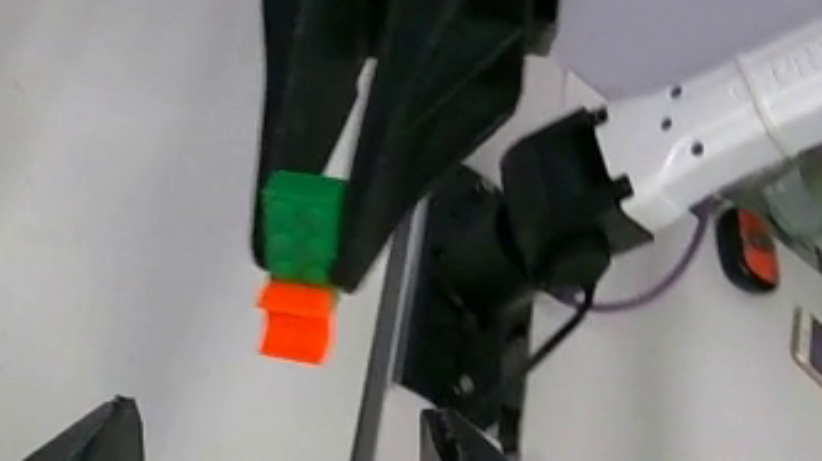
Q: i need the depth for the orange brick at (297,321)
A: 0.221 m
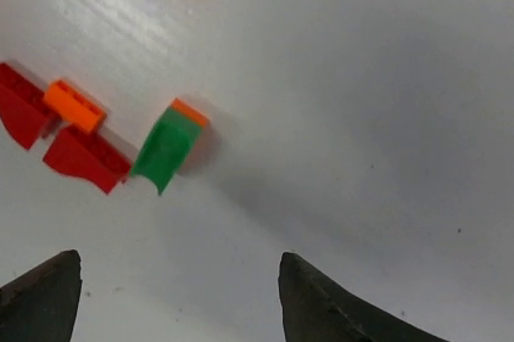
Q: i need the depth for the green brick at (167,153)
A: 0.181 m
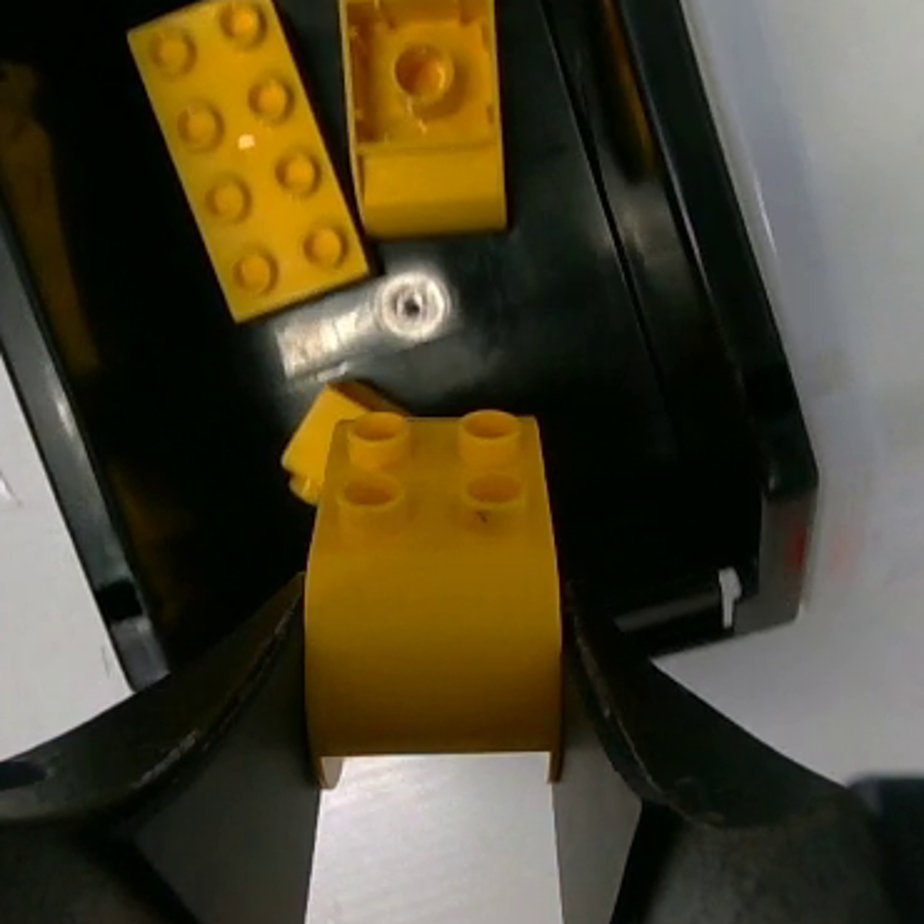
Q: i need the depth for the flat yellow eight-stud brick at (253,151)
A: 0.205 m
